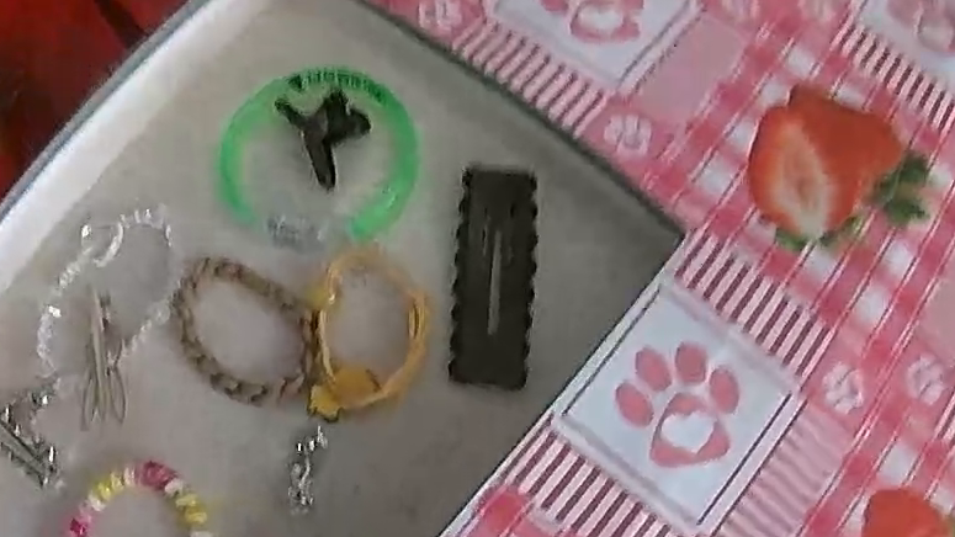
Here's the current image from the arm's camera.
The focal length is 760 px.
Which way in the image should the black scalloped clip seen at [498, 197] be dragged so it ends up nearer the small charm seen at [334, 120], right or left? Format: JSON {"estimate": "left"}
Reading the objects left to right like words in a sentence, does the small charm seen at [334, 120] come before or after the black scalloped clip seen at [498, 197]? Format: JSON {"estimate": "before"}
